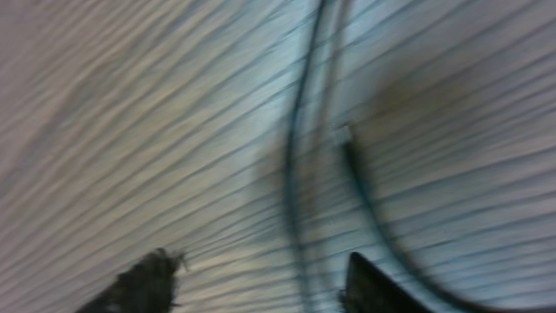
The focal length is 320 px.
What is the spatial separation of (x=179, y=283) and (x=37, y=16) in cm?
17.1

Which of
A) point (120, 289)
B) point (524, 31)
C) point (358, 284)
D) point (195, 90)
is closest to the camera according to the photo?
point (120, 289)

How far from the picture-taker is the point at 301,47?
5.31 inches

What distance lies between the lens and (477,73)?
0.122 m

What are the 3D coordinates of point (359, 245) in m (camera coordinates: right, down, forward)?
(0.039, 0.042, 0.152)

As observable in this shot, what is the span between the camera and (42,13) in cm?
16.2

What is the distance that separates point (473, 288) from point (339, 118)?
0.096 meters

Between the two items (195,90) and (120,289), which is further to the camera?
(195,90)

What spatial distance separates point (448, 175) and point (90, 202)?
0.641ft

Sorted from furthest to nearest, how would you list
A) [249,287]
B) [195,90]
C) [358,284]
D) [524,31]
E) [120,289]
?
[249,287]
[195,90]
[524,31]
[358,284]
[120,289]

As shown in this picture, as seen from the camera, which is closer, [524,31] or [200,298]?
[524,31]

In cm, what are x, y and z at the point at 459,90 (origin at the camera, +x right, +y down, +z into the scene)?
(7.1, -2.6, 12.5)

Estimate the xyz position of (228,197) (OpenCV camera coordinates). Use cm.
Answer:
(-2.6, 2.1, 16.3)

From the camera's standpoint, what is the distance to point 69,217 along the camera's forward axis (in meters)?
0.196

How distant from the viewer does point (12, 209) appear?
0.684 feet

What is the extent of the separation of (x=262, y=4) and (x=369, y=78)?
2.18 inches

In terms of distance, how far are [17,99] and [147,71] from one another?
96 millimetres

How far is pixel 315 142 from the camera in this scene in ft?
0.473

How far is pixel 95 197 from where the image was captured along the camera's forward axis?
18.6cm

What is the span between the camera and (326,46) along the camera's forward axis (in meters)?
0.132

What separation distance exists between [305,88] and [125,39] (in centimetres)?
9.5

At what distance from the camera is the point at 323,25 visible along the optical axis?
0.130m

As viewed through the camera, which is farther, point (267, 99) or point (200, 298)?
point (200, 298)
